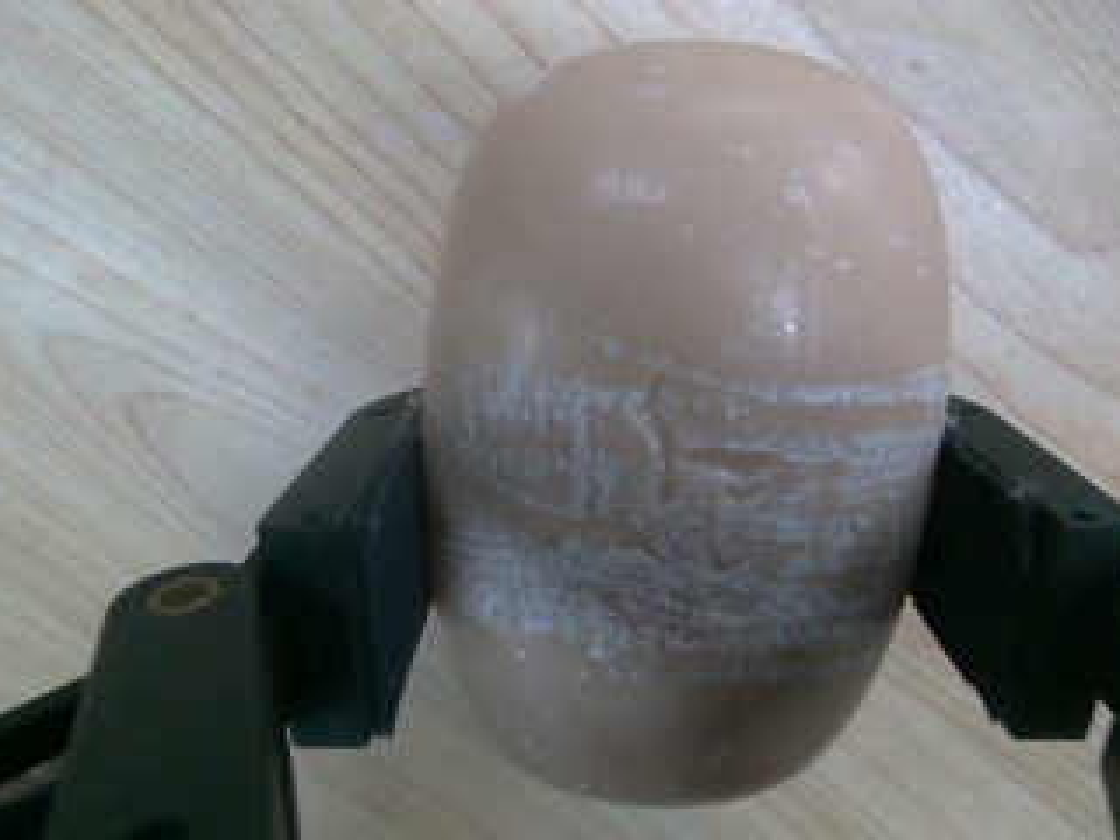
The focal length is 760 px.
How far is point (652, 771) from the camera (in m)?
0.080
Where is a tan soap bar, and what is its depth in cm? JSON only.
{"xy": [687, 379], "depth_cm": 6.7}
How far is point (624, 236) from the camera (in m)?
0.066
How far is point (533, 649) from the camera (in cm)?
7.8
